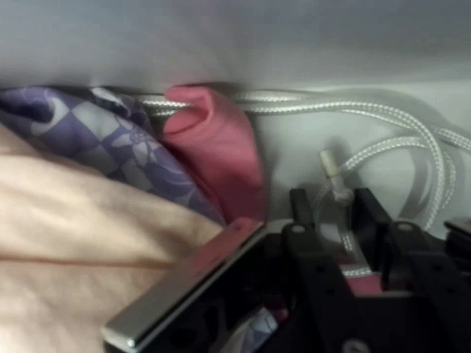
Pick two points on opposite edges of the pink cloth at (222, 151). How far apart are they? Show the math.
Physical span: about 7.0 cm
Edges: (172, 88), (264, 204)
Span in pixels = sqrt((264 - 172)^2 + (204 - 88)^2) = 148 px
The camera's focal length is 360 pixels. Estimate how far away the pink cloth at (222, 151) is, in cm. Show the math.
Distance from the camera = focal length * physical span / span in pixels = 360 * 7.0 / 148 = 17.0 cm
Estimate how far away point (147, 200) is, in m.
0.133
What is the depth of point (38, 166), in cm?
12.7
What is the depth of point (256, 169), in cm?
17.2
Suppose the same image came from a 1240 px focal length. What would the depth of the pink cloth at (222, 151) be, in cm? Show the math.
Distance from the camera = focal length * physical span / span in pixels = 1240 * 7.0 / 148 = 58.6 cm
